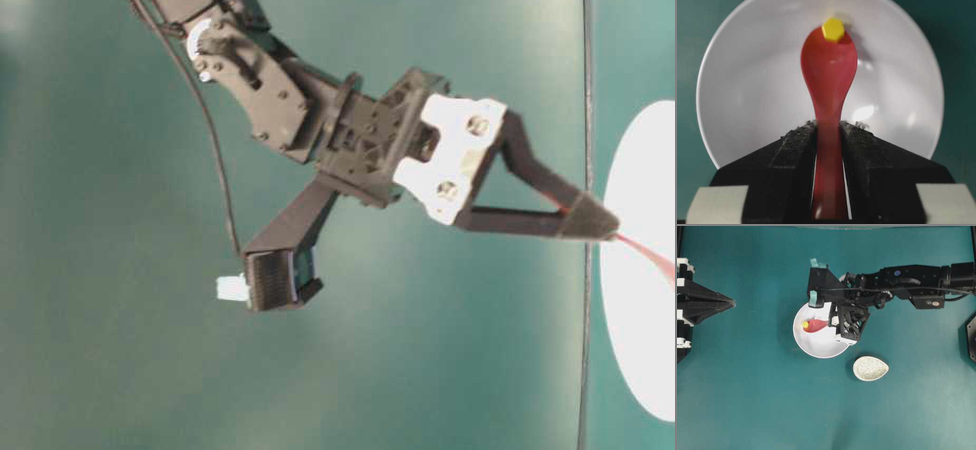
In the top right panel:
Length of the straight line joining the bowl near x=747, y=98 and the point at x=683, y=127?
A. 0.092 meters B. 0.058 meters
A
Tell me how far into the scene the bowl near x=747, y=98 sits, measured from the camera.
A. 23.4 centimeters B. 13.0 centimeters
A
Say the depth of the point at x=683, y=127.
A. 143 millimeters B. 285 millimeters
B
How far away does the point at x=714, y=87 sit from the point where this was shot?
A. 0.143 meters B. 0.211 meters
B
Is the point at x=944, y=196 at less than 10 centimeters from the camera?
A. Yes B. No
A
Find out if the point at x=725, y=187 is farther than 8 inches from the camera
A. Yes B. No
B
